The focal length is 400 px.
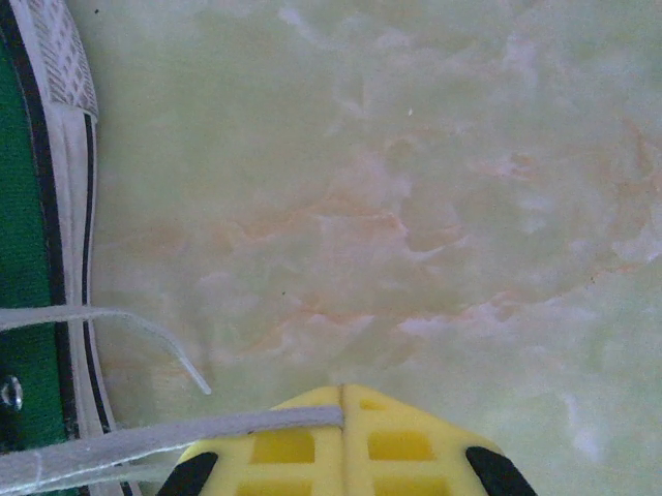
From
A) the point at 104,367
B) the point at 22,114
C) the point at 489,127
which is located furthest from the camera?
the point at 489,127

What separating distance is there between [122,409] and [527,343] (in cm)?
13.4

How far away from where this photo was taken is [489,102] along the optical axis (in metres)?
0.14

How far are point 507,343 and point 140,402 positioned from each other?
121mm

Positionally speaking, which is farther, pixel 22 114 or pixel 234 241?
pixel 234 241

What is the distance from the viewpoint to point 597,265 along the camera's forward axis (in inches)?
5.72

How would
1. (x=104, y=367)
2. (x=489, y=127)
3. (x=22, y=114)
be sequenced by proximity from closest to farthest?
(x=22, y=114) → (x=104, y=367) → (x=489, y=127)

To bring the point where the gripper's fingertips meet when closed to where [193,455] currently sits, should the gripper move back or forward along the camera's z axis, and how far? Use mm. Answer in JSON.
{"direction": "back", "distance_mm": 29}

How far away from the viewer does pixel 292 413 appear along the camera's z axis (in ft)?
0.25

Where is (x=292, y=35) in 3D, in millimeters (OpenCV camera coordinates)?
(-14, -70, 131)

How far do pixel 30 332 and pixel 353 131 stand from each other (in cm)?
10.8

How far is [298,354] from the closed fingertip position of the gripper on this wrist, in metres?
0.04

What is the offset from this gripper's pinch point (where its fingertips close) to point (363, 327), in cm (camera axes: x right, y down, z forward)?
(0.8, -1.1, 3.9)

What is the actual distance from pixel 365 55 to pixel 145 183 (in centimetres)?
8.3

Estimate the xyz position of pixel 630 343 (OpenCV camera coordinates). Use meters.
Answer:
(0.109, 0.035, 0.146)

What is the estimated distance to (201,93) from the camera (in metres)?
0.13

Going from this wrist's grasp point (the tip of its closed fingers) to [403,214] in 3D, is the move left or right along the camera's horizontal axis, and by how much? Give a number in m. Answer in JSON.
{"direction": "right", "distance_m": 0.022}

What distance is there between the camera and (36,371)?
0.10 metres

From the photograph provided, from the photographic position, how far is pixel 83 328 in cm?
11.5

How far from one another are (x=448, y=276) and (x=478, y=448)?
0.256ft

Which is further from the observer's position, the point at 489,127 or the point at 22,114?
the point at 489,127

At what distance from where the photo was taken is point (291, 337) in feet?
0.42

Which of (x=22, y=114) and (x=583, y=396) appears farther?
(x=583, y=396)

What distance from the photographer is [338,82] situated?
0.13 meters

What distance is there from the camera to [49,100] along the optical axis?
9.9 cm

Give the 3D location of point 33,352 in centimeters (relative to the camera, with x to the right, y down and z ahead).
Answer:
(-7.6, 2.6, 10.1)

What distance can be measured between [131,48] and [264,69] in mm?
41
